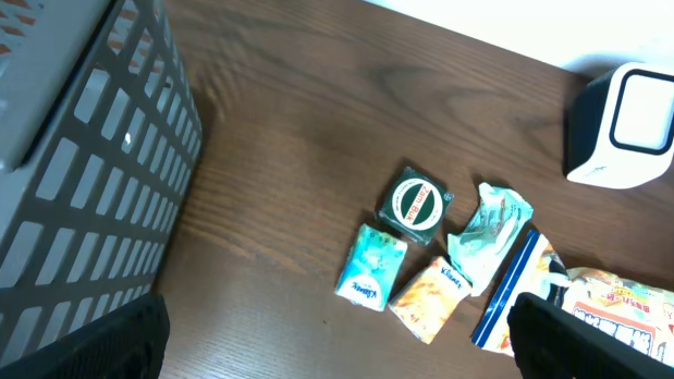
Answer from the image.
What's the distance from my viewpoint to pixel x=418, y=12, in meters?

0.454 m

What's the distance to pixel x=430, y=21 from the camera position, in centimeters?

46.2 cm

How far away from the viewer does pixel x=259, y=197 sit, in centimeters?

38.9 cm

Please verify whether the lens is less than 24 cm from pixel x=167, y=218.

nope

